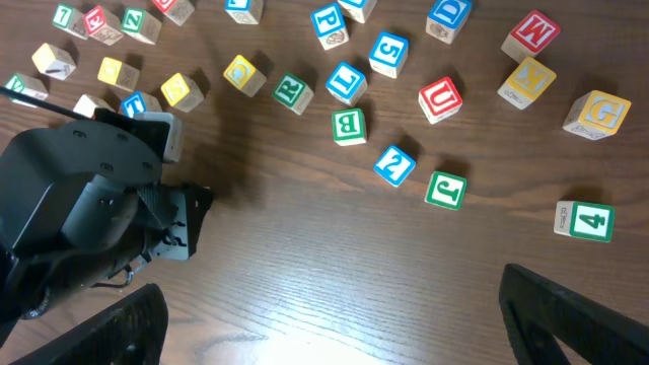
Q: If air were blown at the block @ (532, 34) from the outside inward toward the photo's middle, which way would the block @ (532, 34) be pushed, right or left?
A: Left.
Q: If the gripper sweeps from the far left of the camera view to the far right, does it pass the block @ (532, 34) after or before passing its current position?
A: After.
